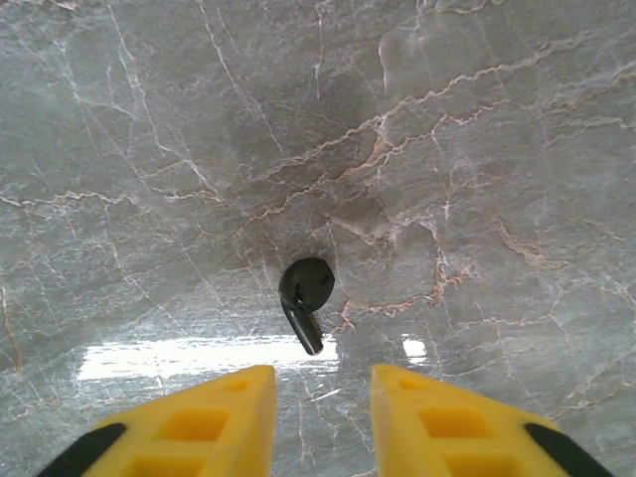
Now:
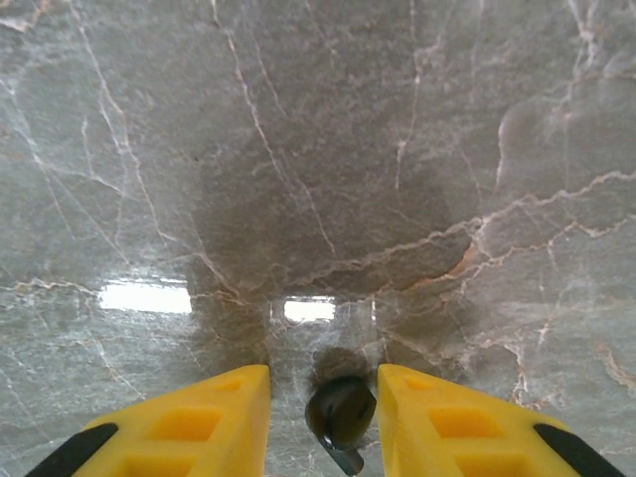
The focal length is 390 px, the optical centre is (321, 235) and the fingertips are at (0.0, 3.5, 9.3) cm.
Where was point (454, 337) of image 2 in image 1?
[381, 218]
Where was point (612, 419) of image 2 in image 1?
[520, 288]
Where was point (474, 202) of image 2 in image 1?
[373, 104]
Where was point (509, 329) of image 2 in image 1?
[420, 207]
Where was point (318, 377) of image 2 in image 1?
[282, 263]
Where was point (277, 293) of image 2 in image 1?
[245, 189]
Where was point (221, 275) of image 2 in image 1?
[203, 177]
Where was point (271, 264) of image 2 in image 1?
[239, 165]
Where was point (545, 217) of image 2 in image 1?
[423, 112]
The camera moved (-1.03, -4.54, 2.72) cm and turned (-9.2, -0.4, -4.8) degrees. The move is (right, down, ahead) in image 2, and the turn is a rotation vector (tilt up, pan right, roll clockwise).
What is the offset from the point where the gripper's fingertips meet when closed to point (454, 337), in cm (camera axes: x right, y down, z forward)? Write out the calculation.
In image 1: (381, 218)
Lens distortion: small
Corrected for the turn = (381, 218) rotated by (9.2, 0.4, 4.8) degrees = (389, 160)
Parallax in y = 160 − 337 = -177 px
Pixels from centre = 160 − 235 = -75 px
Depth = (focal length × move down − pixels from centre × move ahead) ÷ parallax = (390 × (-4.54) − (-75) × 2.72) ÷ (-177) = (-1770.6 − (-204)) ÷ (-177) = -1566.6 ÷ (-177) = 8.9 cm
Right of the camera = (x − centre x) × depth ÷ focal length = (454 − 321) × 8.9 ÷ 390 = 3.0 cm
Down from the camera = (y − centre y) × depth ÷ focal length = (337 − 235) × 8.9 ÷ 390 = 2.3 cm
From the fingertips = (right, down, depth) − fingertips = (3.0, 2.3, 8.9) − (0.0, 3.5, 9.3) = (3.0, -1.2, -0.4) cm
Would the fingertips close on that exact spot? maybe
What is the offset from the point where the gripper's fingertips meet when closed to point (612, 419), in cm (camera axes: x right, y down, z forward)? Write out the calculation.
In image 1: (520, 288)
Lens distortion: small
Corrected for the turn = (520, 288) rotated by (9.2, 0.4, 4.8) degrees = (519, 242)
Parallax in y = 242 − 419 = -177 px
Pixels from centre = 242 − 235 = 7 px
Depth = (focal length × move down − pixels from centre × move ahead) ÷ parallax = (390 × (-4.54) − 7 × 2.72) ÷ (-177) = (-1770.6 − 19.04) ÷ (-177) = -1789.64 ÷ (-177) = 10.1 cm
Right of the camera = (x − centre x) × depth ÷ focal length = (612 − 321) × 10.1 ÷ 390 = 7.5 cm
Down from the camera = (y − centre y) × depth ÷ focal length = (419 − 235) × 10.1 ÷ 390 = 4.8 cm
From the fingertips = (right, down, depth) − fingertips = (7.5, 4.8, 10.1) − (0.0, 3.5, 9.3) = (7.5, 1.3, 0.8) cm
Would the fingertips close on that exact spot? no
